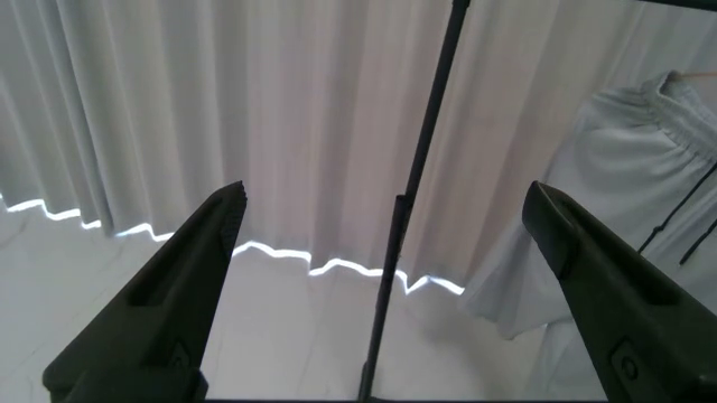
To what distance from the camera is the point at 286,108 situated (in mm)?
1284

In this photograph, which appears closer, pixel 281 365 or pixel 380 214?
pixel 281 365

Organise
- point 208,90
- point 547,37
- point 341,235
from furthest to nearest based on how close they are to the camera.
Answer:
point 341,235
point 208,90
point 547,37

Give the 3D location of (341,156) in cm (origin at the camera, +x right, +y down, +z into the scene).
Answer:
(-5.6, -18.0, 139.3)

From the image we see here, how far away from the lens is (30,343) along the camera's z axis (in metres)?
1.137

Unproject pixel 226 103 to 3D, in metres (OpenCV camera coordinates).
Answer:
(-0.460, -0.356, 1.294)

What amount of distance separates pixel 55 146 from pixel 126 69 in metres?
0.526

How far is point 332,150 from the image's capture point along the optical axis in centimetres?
135.4

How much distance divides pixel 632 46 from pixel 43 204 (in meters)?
2.322

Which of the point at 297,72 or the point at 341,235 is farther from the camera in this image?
the point at 341,235

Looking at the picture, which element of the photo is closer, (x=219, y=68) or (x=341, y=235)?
(x=219, y=68)

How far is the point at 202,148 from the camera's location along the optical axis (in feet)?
4.607

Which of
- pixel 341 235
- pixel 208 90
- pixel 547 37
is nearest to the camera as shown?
pixel 547 37

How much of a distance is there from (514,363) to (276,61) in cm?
132.1

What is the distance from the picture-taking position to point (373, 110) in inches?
50.28

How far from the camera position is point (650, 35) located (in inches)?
38.95

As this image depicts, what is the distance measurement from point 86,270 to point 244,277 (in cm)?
59.4

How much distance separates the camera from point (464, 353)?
1.284 m

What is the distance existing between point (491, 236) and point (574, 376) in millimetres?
686

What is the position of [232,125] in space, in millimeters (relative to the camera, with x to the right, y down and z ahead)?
(-457, -287, 1347)

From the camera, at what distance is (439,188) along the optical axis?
1.327 metres

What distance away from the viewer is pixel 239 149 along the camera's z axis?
1.406m

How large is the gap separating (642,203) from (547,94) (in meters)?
0.634
